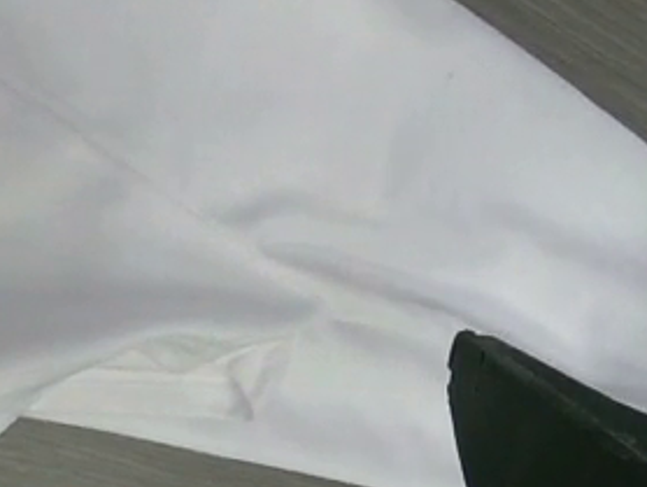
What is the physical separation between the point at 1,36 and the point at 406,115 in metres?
0.149

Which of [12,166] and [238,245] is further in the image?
[238,245]

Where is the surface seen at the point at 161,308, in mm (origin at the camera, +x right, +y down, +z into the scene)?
(-56, 22, 309)

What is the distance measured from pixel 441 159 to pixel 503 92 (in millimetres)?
37

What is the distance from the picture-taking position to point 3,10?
0.263 meters

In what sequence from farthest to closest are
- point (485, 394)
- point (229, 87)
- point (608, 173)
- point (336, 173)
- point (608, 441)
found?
point (608, 173)
point (336, 173)
point (229, 87)
point (485, 394)
point (608, 441)

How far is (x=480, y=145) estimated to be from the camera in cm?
36.5

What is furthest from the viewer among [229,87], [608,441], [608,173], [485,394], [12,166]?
[608,173]

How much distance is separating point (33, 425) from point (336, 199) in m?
0.134

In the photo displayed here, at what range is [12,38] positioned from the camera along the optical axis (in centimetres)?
26.7

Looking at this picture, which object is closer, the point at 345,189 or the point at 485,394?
the point at 485,394

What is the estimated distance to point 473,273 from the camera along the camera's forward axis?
379 mm

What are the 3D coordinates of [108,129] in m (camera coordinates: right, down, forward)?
(-0.070, -0.037, 0.289)

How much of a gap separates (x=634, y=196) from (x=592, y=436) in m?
0.330

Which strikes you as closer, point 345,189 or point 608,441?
point 608,441

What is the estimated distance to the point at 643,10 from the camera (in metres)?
0.392

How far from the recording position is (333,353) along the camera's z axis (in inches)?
13.90

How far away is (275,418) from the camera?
34.6 centimetres

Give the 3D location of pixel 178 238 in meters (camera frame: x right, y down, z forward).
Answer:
(-0.050, -0.002, 0.310)

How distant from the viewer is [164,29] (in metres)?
0.291

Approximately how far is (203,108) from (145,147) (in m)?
0.024

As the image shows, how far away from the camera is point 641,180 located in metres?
0.413

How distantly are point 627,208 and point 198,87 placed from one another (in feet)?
0.681
